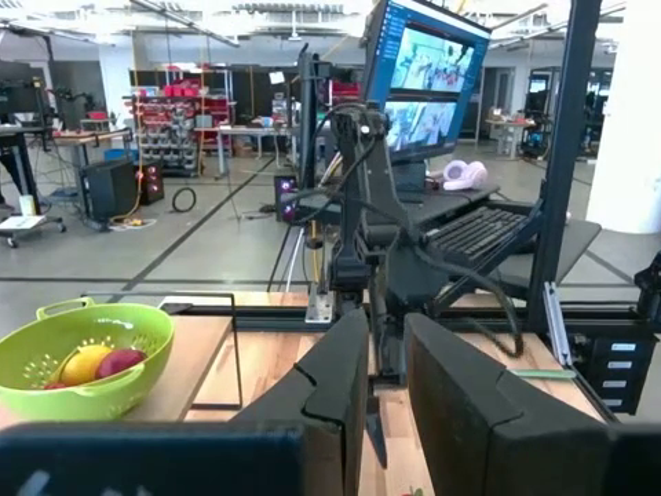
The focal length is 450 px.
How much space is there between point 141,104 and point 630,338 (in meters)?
4.41

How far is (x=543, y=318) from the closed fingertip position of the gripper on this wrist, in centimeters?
64.0

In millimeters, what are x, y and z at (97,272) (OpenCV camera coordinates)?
(-1394, 145, 2697)

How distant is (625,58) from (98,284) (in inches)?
149.78

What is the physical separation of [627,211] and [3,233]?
4587 mm

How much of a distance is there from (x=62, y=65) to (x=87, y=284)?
282.9 cm

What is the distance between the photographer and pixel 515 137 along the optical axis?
4.16 m

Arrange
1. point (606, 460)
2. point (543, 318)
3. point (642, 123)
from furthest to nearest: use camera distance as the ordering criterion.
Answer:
point (642, 123)
point (543, 318)
point (606, 460)

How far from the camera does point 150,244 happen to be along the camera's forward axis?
3071 mm

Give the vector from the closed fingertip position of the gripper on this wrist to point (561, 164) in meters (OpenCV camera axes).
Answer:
(0.312, -0.138, 0.508)

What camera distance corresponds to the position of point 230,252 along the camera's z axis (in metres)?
2.94

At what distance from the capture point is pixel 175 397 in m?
0.45

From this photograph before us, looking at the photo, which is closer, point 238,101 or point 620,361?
point 620,361

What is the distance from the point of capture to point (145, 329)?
0.46 metres

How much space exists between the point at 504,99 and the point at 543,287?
4051 millimetres

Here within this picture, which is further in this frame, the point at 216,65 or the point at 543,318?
the point at 216,65

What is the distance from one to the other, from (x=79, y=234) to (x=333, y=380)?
363.3 cm

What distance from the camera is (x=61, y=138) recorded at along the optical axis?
3.41 metres

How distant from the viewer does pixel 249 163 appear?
4.76 meters

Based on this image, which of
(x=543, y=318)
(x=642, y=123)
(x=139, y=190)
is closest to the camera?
(x=543, y=318)

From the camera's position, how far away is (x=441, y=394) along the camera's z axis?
0.08 metres

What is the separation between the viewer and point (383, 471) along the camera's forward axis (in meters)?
0.40

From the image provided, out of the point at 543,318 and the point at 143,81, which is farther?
the point at 143,81

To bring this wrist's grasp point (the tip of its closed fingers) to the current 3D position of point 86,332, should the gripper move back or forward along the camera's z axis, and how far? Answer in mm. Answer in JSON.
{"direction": "forward", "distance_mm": 348}

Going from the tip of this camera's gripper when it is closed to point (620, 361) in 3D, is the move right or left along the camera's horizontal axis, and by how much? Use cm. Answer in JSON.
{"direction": "right", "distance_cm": 51.5}

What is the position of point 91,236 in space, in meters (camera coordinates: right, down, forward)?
(-1.691, -0.082, 3.201)

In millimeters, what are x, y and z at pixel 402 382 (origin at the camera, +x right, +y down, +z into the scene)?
(76, 141, 464)
